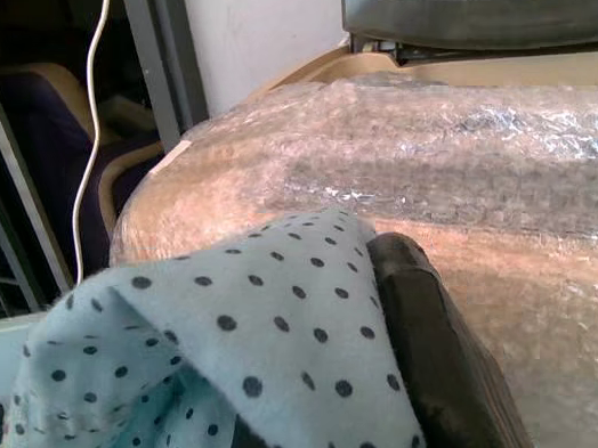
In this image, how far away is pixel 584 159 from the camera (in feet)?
0.59

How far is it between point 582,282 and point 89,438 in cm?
16.0

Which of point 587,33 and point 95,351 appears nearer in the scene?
point 95,351

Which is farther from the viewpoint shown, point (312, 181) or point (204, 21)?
point (204, 21)

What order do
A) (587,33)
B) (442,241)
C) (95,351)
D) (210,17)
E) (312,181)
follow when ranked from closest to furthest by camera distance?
(95,351) → (442,241) → (312,181) → (587,33) → (210,17)

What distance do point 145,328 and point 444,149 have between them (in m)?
0.17

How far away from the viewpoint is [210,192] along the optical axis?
276 millimetres

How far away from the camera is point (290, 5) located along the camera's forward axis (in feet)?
2.46

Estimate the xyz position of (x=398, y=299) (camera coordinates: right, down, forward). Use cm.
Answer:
(1.5, 1.1, 6.9)

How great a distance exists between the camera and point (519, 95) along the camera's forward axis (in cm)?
20.3

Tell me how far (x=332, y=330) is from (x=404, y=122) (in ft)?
0.62

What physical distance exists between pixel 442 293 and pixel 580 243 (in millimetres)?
127

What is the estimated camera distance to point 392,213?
7.99 inches

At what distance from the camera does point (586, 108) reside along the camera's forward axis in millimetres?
182

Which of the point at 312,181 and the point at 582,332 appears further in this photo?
the point at 312,181

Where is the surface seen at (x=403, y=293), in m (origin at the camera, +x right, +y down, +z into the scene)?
(0.016, 0.011, 0.069)

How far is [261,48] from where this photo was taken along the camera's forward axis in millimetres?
806

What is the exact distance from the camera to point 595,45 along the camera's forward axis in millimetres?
448

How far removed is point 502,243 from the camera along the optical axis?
177 millimetres

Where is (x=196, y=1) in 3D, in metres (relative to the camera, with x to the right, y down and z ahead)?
(-0.178, -0.389, 0.820)

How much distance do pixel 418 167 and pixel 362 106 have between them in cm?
6.3

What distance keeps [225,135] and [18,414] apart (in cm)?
25.5

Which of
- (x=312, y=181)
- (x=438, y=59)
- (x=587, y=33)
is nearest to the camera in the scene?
(x=312, y=181)
